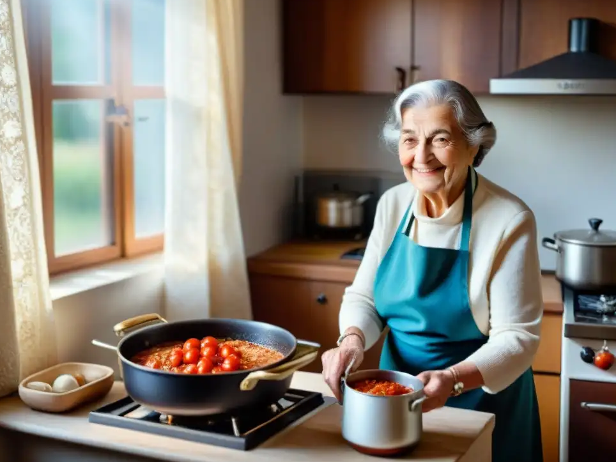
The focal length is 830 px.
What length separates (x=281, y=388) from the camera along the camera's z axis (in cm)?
167

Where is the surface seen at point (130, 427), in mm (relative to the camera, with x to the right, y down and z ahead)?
(-361, 399, 1689)

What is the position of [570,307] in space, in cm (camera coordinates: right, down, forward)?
(86, 25, 272)

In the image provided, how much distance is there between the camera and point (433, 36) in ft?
10.4

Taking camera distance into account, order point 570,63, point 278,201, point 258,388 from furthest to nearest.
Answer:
point 278,201 → point 570,63 → point 258,388

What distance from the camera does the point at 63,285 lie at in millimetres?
2381

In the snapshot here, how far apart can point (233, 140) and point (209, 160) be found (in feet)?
0.57

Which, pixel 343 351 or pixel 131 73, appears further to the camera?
pixel 131 73

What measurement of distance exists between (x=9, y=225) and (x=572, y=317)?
5.54ft

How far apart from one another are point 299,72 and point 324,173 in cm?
50

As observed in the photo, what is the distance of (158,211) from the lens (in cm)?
298

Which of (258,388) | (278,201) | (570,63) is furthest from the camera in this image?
(278,201)

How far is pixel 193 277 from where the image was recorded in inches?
108

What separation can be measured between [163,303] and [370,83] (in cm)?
121

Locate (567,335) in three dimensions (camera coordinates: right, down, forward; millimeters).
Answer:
(798, 323, 2575)

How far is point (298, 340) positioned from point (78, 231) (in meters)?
1.11

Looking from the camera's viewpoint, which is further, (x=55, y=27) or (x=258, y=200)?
(x=258, y=200)

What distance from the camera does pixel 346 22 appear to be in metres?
3.30

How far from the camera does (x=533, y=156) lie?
11.0 ft

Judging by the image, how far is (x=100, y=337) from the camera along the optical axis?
2427mm

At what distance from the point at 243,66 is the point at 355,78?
0.51 metres

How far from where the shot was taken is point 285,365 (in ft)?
5.31

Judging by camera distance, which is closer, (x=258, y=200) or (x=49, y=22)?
(x=49, y=22)
